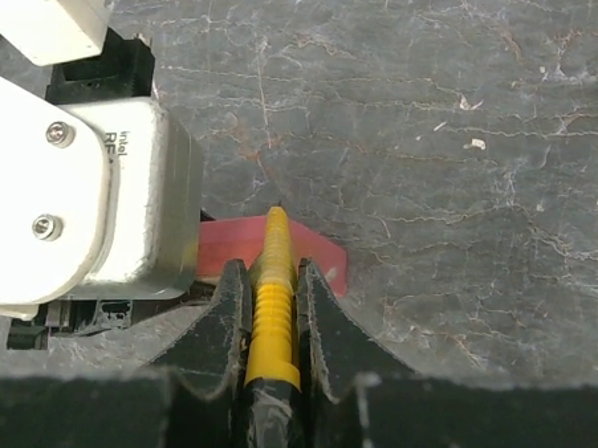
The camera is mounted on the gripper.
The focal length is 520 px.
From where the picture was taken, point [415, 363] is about 253 millimeters away.
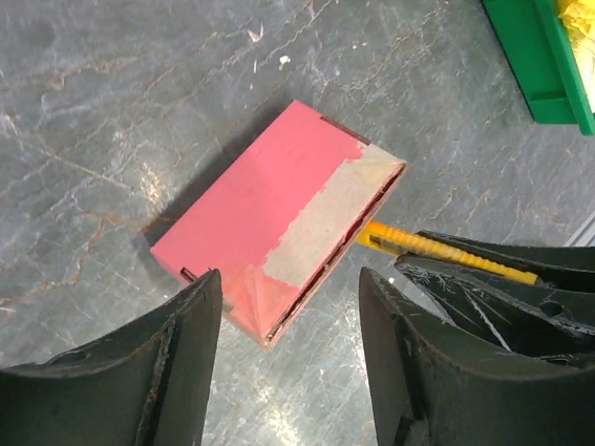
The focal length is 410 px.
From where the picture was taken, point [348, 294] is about 332 millimeters away.
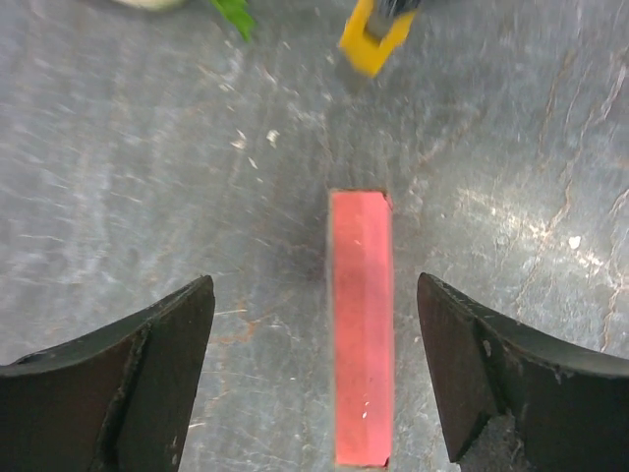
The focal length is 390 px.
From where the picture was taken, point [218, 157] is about 273 millimeters away.
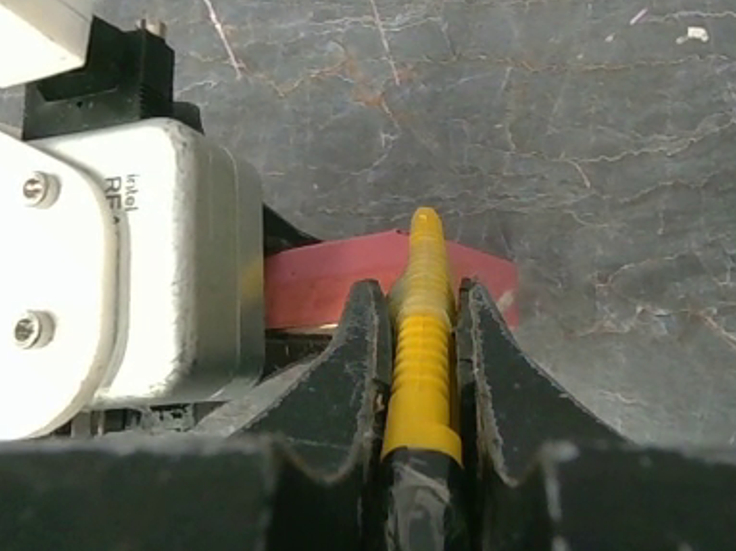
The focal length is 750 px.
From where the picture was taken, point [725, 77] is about 248 millimeters away.
